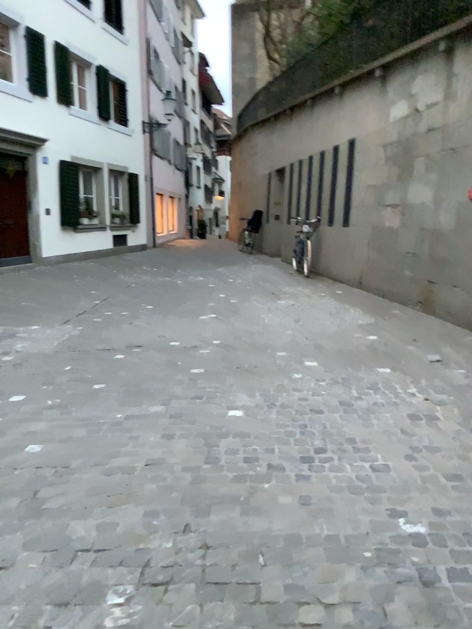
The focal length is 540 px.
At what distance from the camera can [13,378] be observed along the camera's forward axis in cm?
434

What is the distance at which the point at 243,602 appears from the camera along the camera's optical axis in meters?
1.81

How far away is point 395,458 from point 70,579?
1626mm

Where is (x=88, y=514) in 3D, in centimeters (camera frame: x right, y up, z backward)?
(-64, -87, -237)

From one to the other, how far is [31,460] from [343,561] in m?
1.76

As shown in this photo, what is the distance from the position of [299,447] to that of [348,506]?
618 millimetres

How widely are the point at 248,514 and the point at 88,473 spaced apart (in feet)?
2.96

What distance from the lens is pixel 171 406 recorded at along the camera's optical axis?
11.8 ft

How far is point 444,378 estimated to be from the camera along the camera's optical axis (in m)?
3.88

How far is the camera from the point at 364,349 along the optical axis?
4.68 meters

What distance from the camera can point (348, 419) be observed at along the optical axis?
3.28 meters

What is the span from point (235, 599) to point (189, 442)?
127 cm

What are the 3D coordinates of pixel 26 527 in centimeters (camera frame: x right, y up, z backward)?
(-88, -90, -230)

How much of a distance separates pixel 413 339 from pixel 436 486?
2.58 meters

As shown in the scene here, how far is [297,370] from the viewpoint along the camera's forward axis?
424cm

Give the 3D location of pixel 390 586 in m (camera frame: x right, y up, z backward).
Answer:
(0.52, -0.92, -1.86)

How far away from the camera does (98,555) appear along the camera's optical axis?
6.84 ft

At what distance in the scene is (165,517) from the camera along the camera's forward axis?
232 cm
